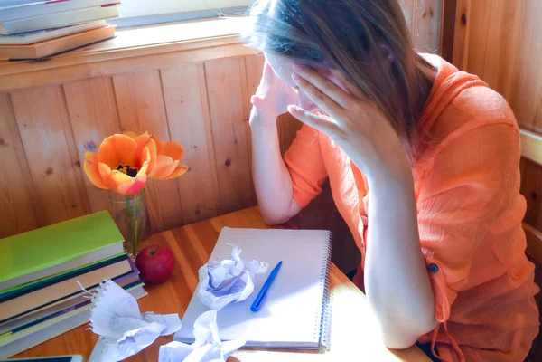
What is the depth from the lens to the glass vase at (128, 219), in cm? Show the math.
Opposite edges: (124, 195), (134, 259)
Real span across the view ≈ 13.5 cm
Span in pixels = √((134 − 124)² + (259 − 195)²) = 65 px
Focal length ≈ 460 px
Depth = focal length × real span / span in pixels = 460 × 13.5 / 65 = 95.5 cm
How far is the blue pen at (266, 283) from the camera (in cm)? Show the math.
Opposite edges: (279, 261), (253, 312)
Real span across the view ≈ 10.3 cm
Span in pixels = √((279 − 253)² + (312 − 261)²) = 57 px
Depth = focal length × real span / span in pixels = 460 × 10.3 / 57 = 83.1 cm
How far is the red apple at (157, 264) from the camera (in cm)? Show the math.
Opposite edges: (155, 244), (155, 284)
Real span across the view ≈ 7.8 cm
Span in pixels = 284 − 244 = 40 px
Depth = focal length × real span / span in pixels = 460 × 7.8 / 40 = 89.7 cm
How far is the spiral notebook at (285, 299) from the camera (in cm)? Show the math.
Opposite edges: (174, 336), (329, 335)
Real span across the view ≈ 27.8 cm
Span in pixels = √((329 − 174)² + (336 − 335)²) = 155 px
Depth = focal length × real span / span in pixels = 460 × 27.8 / 155 = 82.5 cm
